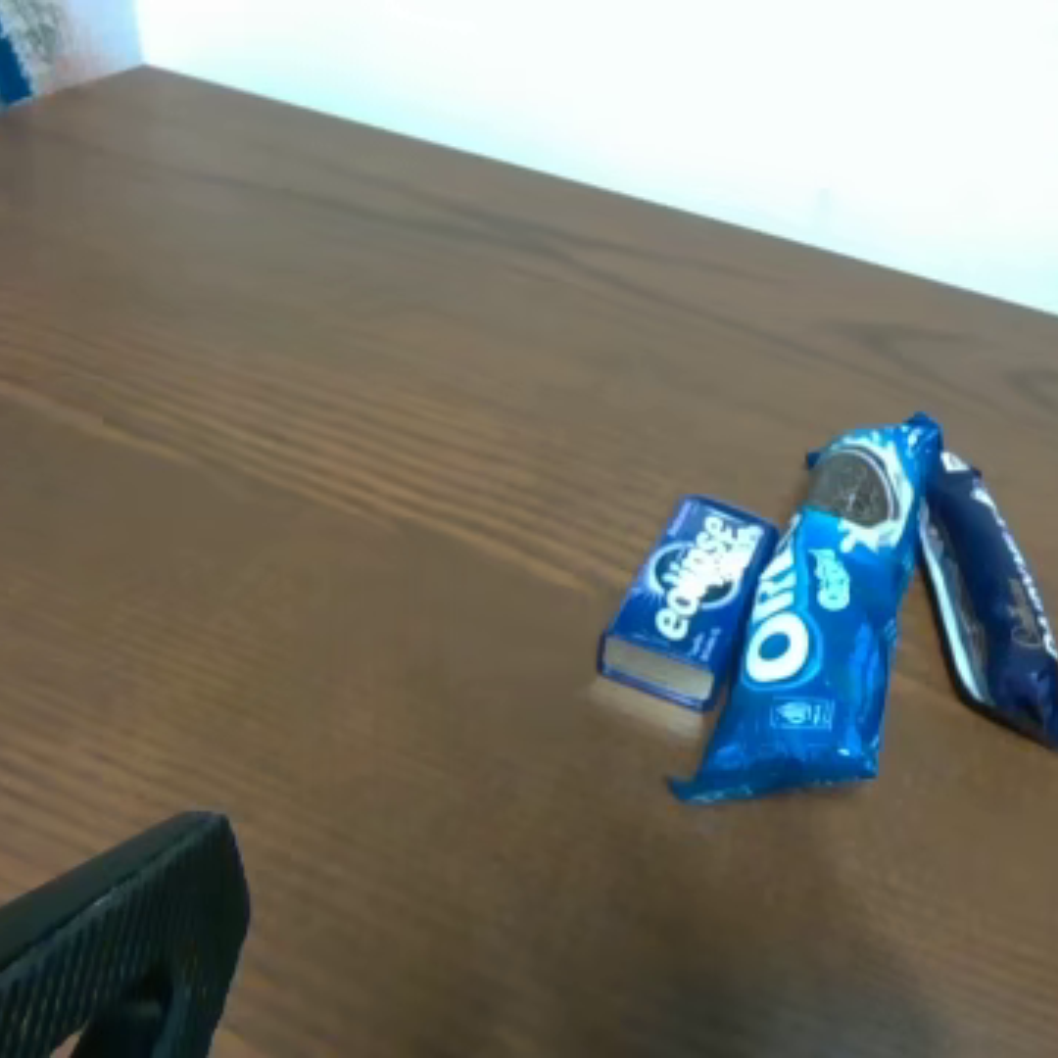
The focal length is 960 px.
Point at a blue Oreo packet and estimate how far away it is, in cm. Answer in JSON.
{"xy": [794, 739], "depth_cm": 26.2}
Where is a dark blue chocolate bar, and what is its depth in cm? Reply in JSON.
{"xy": [671, 642], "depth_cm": 29.2}
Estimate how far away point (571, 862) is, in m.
0.257
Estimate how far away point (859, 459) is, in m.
0.351
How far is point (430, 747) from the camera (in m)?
0.277
